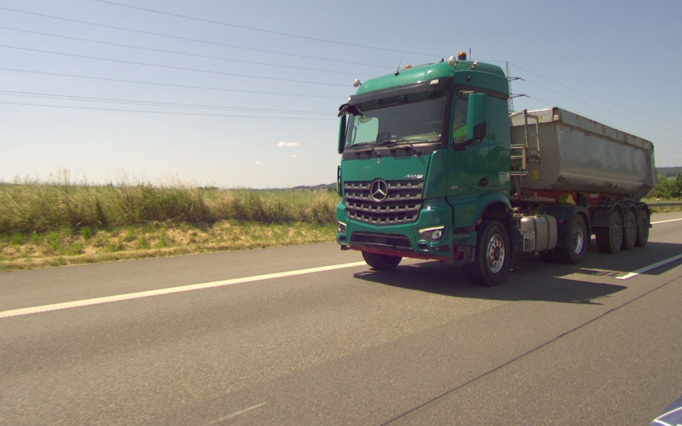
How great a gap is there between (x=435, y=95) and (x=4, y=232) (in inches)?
411

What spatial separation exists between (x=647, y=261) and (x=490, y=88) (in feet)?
19.9

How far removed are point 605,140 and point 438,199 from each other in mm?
6734

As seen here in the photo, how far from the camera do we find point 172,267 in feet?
29.6

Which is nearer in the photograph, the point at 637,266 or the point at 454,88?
the point at 454,88

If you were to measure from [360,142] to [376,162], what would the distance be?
0.66 m

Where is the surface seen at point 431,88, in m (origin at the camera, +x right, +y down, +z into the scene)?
(1.43, -1.92, 7.64)

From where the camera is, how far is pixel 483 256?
775cm

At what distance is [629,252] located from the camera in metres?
12.9

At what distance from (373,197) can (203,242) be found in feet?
23.5

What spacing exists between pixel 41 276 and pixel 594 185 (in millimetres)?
12264

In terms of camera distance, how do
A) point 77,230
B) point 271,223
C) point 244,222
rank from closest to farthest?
point 77,230 → point 244,222 → point 271,223

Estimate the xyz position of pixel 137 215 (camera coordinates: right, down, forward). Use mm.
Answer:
(-5953, 71, 13311)

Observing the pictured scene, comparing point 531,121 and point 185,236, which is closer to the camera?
point 531,121

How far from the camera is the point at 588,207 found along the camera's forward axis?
40.8 feet

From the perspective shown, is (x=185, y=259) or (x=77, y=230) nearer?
(x=185, y=259)

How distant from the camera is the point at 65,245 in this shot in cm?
1117

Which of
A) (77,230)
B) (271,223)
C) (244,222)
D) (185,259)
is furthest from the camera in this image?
(271,223)

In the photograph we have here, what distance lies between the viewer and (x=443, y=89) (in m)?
7.48

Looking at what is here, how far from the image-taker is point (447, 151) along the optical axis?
7273 millimetres

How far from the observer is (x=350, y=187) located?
8.75 meters

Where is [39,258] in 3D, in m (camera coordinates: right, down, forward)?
(-6.11, 0.91, 9.03)

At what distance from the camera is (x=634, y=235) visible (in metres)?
13.5
